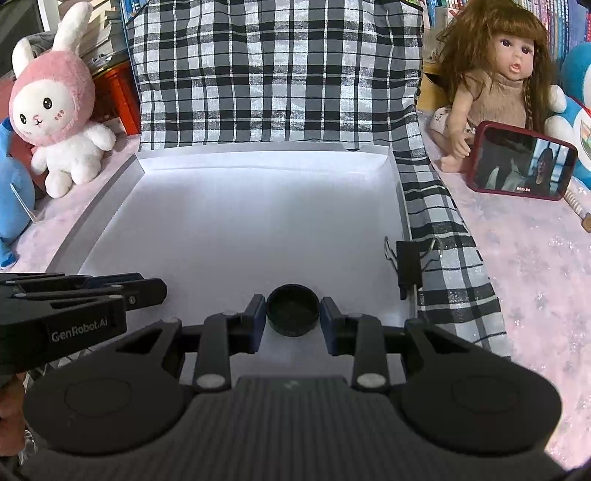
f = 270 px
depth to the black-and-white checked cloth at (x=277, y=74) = 30.9 cm
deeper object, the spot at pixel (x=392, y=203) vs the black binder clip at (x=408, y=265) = the spot at pixel (x=392, y=203)
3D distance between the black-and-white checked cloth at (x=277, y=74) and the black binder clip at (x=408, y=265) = 28.4 cm
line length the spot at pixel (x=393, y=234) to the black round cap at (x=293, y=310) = 9.6 cm
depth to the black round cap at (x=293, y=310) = 17.3 cm
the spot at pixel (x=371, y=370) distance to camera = 6.0 cm
